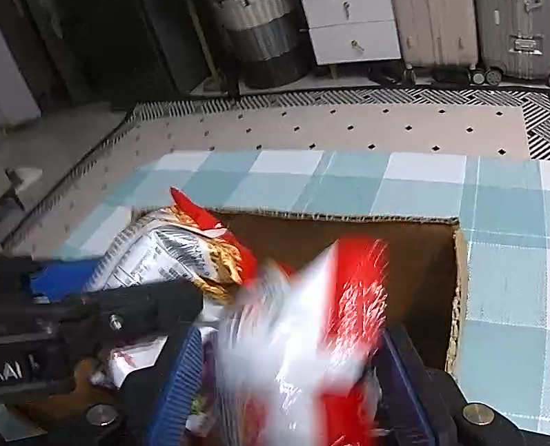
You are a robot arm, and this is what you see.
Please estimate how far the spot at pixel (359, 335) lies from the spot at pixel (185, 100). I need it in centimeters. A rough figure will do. Roughly 229 cm.
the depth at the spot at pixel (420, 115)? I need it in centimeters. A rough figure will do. The spot at pixel (420, 115) sits about 151 cm away.
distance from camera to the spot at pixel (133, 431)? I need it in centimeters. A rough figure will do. 7 cm, roughly.
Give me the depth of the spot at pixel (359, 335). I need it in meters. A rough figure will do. It's about 0.11 m away.
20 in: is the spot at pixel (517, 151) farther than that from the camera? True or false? True
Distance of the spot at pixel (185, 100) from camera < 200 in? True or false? True
